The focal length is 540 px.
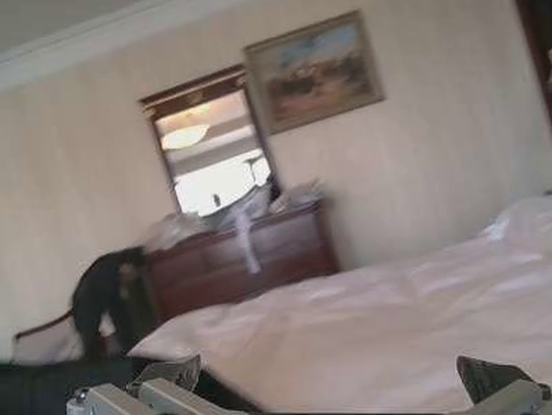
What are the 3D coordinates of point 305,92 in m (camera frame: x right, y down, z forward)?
(0.204, -0.764, 3.669)

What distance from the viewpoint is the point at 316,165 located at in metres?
3.67

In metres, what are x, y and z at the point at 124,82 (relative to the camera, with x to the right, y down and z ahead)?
(-1.030, -0.848, 3.814)

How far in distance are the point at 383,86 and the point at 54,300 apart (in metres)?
2.71

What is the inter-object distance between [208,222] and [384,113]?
1370 millimetres

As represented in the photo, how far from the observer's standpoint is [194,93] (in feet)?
12.18

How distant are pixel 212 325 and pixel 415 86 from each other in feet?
8.52

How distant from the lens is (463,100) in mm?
3562

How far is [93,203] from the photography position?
3.84 m

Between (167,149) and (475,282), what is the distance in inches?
118.23

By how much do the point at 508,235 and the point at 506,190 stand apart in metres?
2.21

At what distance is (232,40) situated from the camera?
3.73m

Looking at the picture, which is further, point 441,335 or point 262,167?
point 262,167

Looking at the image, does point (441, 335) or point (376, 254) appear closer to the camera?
point (441, 335)

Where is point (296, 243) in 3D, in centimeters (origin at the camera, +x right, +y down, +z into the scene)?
(12.3, 21.5, 320.9)

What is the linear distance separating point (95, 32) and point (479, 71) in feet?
8.51

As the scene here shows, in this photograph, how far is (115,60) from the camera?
381.9cm

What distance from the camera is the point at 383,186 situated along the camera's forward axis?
362.4 cm

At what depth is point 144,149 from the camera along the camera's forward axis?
149.57 inches

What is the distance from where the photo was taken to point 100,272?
118.77 inches
